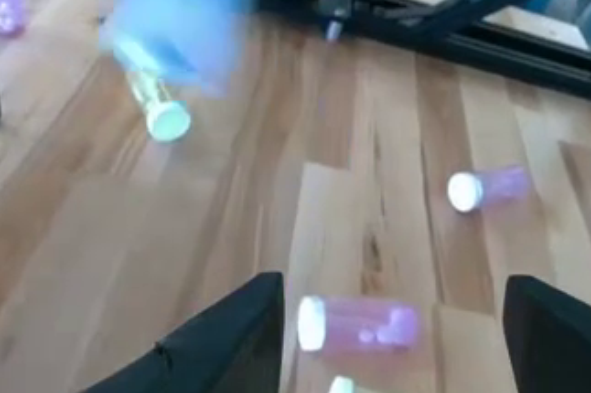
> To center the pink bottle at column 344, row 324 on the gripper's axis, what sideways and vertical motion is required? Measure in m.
0.014 metres to the left, 0.108 metres down
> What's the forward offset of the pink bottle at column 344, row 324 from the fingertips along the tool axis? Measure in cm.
16.7 centimetres
